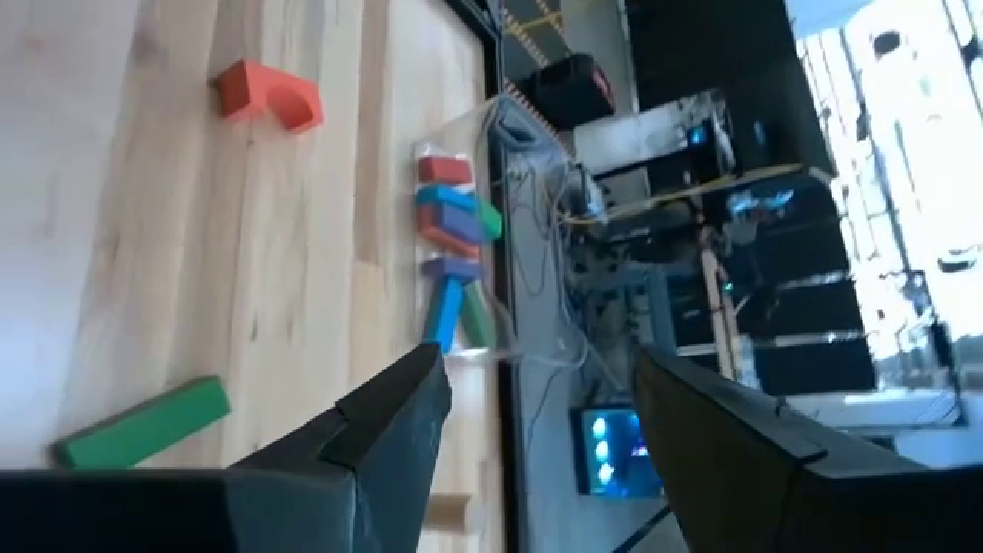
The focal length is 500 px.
Q: in the tool frame, how should the end effector translate to align with the green bar @ (111, 446)? (in millimetres) Answer in JSON. Positive means right and down.

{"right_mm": -194, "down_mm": 99}

would 50 millimetres of forward travel leave the gripper short of the green bar @ (111, 446)
Answer in JSON.

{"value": true}

